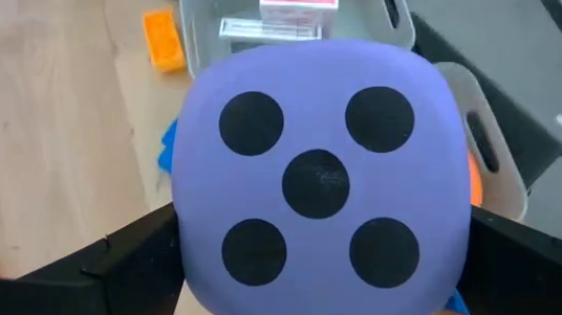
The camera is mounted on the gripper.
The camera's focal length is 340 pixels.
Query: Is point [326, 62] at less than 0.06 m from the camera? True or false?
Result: false
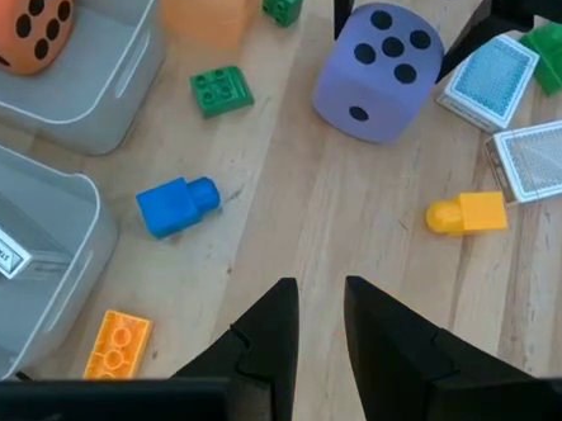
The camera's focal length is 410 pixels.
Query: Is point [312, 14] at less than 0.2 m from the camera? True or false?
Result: false
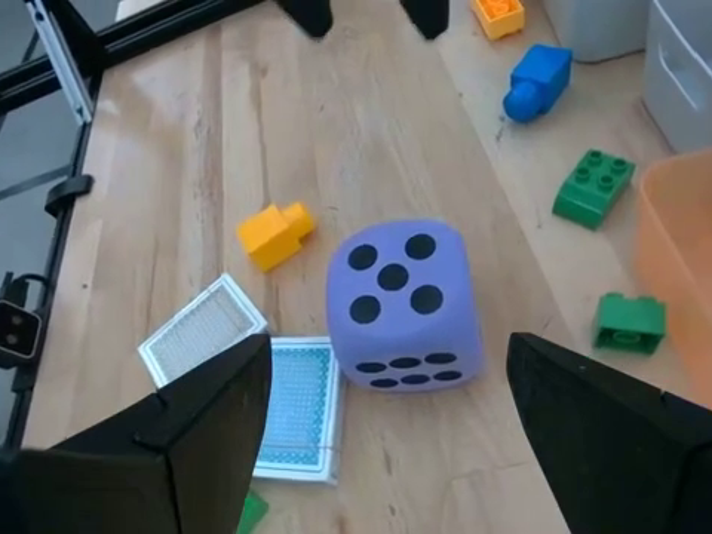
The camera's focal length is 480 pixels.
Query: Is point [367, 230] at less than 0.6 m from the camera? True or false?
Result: true
